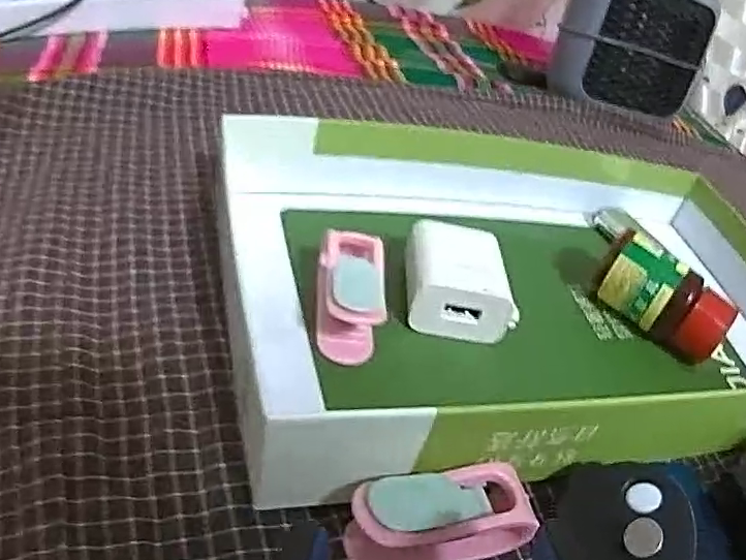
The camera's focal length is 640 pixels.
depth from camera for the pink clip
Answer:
The depth is 14.3 cm.
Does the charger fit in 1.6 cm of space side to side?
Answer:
No
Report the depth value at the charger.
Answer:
Approximately 19.8 cm.
